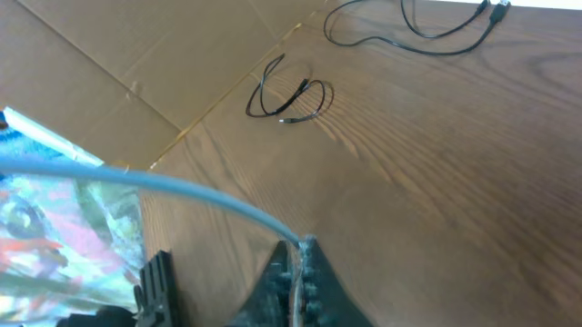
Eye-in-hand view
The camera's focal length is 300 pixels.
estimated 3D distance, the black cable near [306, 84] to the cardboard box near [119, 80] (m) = 0.460
